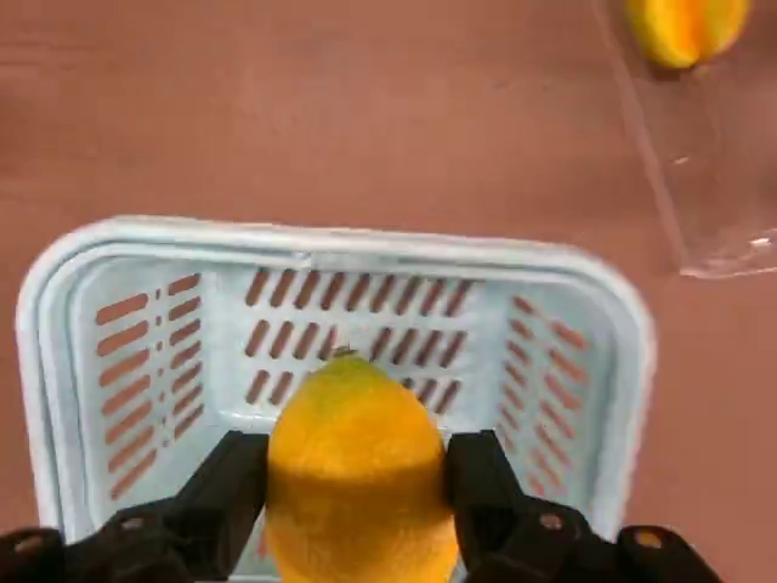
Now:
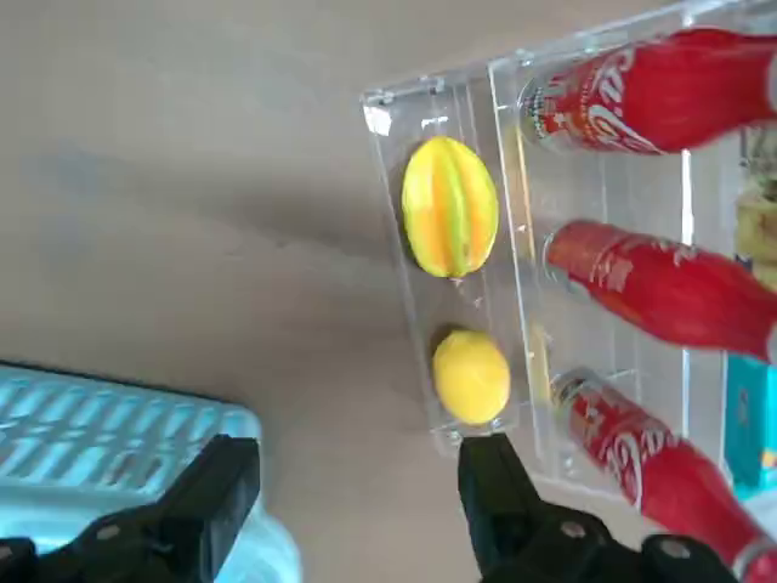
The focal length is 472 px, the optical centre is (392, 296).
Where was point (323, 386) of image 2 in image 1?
[563, 231]
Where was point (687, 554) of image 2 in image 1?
on the gripper
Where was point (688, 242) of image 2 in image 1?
out of view
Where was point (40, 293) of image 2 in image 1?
[297, 172]
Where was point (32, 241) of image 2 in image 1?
[287, 122]
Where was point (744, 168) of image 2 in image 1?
out of view
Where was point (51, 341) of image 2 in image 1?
[310, 219]
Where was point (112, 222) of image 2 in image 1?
[351, 90]
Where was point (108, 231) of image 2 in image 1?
[348, 100]
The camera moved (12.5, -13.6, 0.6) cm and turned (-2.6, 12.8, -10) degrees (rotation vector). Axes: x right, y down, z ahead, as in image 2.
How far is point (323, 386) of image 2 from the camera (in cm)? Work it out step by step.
In image 1: (563, 231)
Lens distortion: small
With the camera's turn undone = (563, 231) rotated by (2.6, -12.8, 10) degrees = (462, 234)
Parallax in y = 234 - 386 = -152 px
Pixels from centre = 234 - 296 = -62 px
Depth = (focal length * move down - pixels from centre * move ahead) / parallax = (472 * (-13.6) - (-62) * 0.6) / (-152) = (-6419.2 - (-37.2)) / (-152) = -6382 / (-152) = 42.0 cm
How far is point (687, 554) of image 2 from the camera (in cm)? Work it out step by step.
In image 1: it moves with the camera, so can't triangulate
Depth: about 8.3 cm
